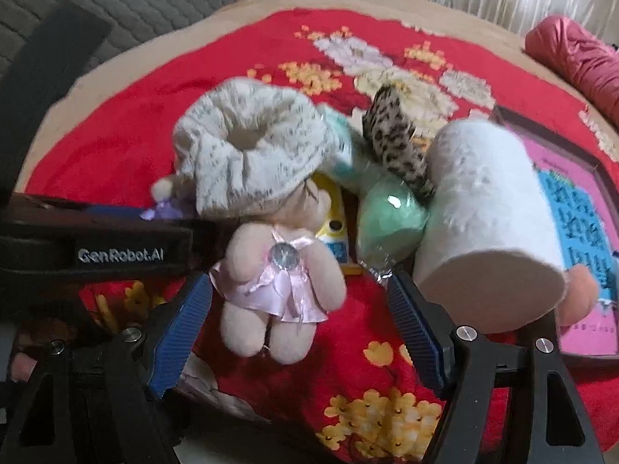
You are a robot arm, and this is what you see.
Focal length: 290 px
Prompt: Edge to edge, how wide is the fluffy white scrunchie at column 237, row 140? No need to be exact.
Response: 86 millimeters.

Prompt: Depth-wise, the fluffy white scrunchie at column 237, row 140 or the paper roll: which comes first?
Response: The paper roll.

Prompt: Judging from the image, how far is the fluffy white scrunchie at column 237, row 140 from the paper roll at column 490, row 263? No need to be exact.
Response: 160 millimeters.

